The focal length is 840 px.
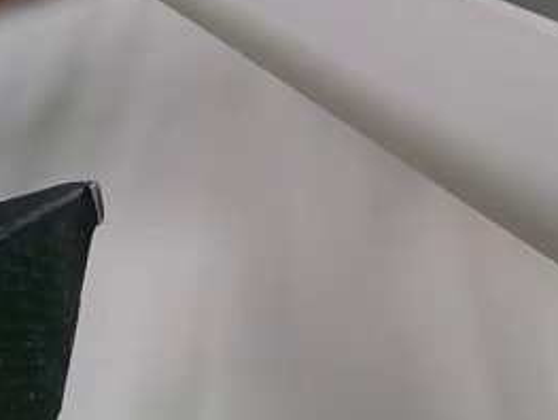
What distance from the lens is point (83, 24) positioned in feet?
1.42

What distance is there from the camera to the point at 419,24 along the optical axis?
0.346 feet

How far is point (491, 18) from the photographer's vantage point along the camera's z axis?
0.10 m

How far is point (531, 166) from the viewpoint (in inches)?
3.41

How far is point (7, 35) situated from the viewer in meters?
0.45

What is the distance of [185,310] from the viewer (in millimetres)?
260

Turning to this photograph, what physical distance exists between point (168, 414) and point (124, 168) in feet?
0.40

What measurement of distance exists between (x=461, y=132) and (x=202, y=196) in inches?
8.29

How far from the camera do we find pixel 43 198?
0.09 meters

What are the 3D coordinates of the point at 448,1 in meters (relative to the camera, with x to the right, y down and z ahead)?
(0.021, -0.027, 0.103)

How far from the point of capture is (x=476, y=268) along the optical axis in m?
0.24

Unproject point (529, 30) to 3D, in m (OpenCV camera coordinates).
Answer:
(0.029, -0.021, 0.093)

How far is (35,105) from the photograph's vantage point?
384mm

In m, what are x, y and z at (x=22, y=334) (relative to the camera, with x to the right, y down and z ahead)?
(-0.024, 0.012, 0.082)

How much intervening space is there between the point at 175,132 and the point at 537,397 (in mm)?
186
